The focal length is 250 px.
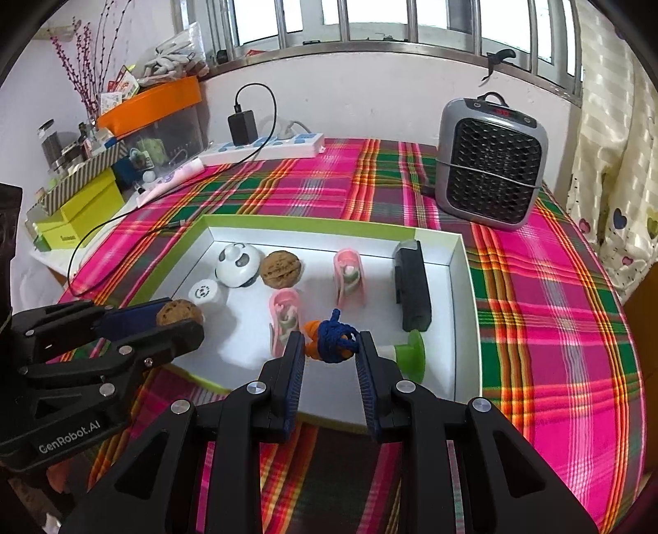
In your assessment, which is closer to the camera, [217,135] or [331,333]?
[331,333]

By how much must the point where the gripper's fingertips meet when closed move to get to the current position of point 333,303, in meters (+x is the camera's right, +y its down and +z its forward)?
(0.003, -0.016, 0.057)

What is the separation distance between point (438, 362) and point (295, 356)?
0.324ft

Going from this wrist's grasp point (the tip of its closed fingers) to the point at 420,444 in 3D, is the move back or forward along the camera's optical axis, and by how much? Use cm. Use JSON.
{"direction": "back", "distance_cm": 7.7}

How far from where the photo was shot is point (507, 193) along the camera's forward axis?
194 millimetres

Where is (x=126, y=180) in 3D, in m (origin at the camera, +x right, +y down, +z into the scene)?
(-0.501, -0.236, 0.449)

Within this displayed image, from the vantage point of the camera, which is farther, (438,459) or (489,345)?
(489,345)

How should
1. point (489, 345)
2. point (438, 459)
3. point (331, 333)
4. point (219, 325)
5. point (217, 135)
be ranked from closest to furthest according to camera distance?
point (438, 459) < point (331, 333) < point (489, 345) < point (219, 325) < point (217, 135)

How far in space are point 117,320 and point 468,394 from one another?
0.203 metres

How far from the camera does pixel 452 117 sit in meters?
0.182

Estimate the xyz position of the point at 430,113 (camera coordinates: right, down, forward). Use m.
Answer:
(0.216, -0.340, 0.419)

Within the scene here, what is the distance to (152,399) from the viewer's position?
0.449 feet

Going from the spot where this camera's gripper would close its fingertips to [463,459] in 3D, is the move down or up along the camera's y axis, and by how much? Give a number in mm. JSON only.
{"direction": "down", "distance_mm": 21}

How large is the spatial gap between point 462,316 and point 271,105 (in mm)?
583

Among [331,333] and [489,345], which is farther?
[489,345]

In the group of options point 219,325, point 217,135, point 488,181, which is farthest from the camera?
point 217,135

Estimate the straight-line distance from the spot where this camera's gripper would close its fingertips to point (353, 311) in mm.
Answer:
54

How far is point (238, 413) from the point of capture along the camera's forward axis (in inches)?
2.58

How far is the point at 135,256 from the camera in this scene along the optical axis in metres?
0.258

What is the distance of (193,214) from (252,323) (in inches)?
8.46

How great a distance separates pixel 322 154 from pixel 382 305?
1.077 ft

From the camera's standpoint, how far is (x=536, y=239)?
223mm

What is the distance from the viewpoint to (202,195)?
1.122 feet

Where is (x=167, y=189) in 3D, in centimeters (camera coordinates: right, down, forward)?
(-28.9, -15.7, 37.5)

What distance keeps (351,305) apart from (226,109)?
2.005ft

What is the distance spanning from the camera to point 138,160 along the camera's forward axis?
0.440 metres

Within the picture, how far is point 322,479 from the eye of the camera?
0.345 feet
